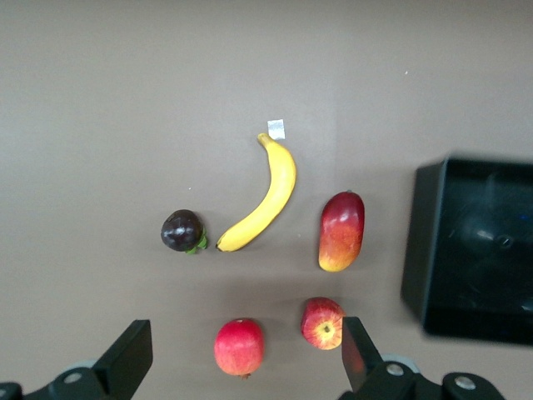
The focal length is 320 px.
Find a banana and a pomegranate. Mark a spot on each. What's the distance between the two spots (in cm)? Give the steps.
Banana: pixel (278, 192), depth ≈ 47.2 cm
Pomegranate: pixel (239, 345), depth ≈ 46.6 cm
Gap in the image plane ≈ 22.8 cm
Depth gap = 47.2 - 46.6 = 0.6 cm
Distance = √(gap in the image plane² + depth gap²) = √(22.8² + 0.6²) = 22.8 cm
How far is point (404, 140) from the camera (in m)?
0.494
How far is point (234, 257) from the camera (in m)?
0.517
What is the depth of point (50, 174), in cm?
51.2
